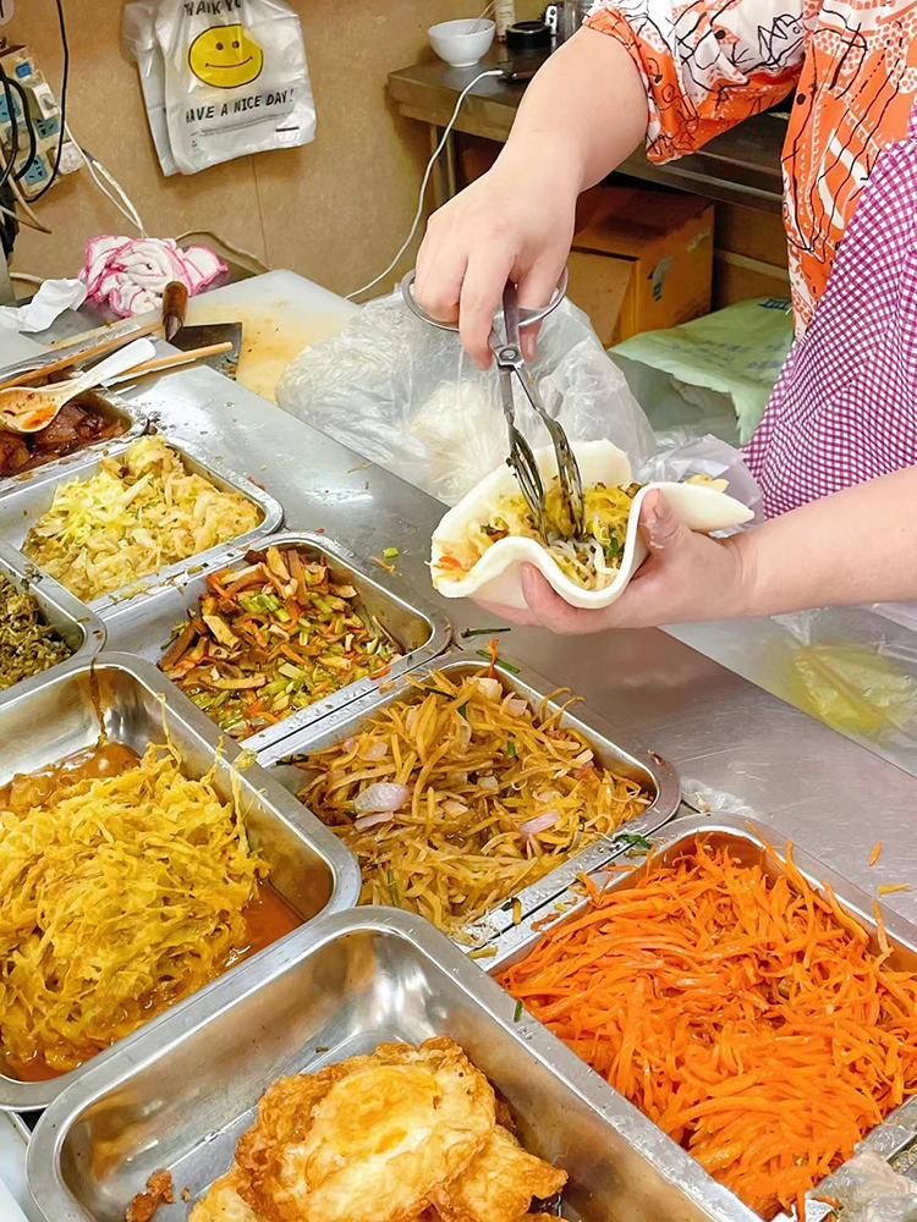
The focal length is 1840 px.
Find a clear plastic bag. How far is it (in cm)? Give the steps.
Pixel: (452, 400)
Edges: (276, 389), (640, 407)
Apparent span = √((640 − 276)² + (407 − 389)²) = 364 px
True span ≈ 34.9 cm
Depth = focal length × true span ÷ apparent span = 1840 × 34.9 ÷ 364 = 176.4 cm
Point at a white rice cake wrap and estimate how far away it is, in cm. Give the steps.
Pixel: (530, 551)
Edges: (432, 559), (732, 497)
Apparent span = √((732 − 432)² + (559 − 497)²) = 306 px
True span ≈ 20.2 cm
Depth = focal length × true span ÷ apparent span = 1840 × 20.2 ÷ 306 = 121.5 cm
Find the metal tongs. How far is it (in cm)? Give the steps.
Pixel: (521, 372)
Edges: (411, 271), (575, 535)
Apparent span = √((575 − 411)² + (535 − 271)²) = 311 px
True span ≈ 20.9 cm
Depth = focal length × true span ÷ apparent span = 1840 × 20.9 ÷ 311 = 123.7 cm
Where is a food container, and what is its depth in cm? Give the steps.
Pixel: (533, 697)
Edges: (262, 752), (669, 818)
Apparent span = √((669 − 262)² + (818 − 752)²) = 412 px
True span ≈ 29.7 cm
Depth = focal length × true span ÷ apparent span = 1840 × 29.7 ÷ 412 = 132.6 cm
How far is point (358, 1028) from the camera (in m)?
1.226
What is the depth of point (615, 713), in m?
1.363
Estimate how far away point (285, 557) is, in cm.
157.5
